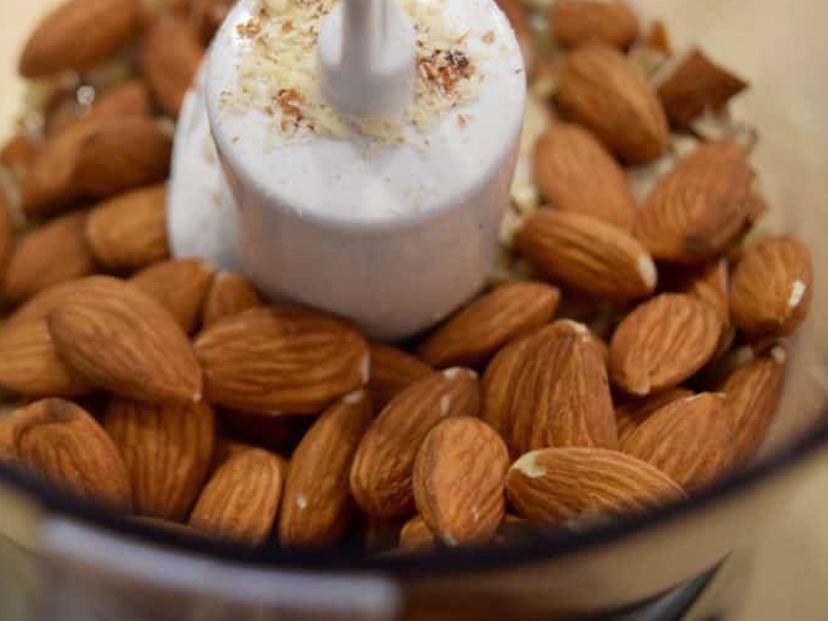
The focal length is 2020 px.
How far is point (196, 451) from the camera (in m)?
0.268
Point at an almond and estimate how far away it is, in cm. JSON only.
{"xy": [584, 484], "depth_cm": 24.8}
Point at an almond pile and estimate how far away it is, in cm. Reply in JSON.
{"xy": [341, 409], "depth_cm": 26.7}
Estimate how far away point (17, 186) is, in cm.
31.6
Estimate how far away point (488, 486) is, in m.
0.251
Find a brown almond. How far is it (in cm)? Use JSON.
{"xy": [281, 360], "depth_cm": 26.8}
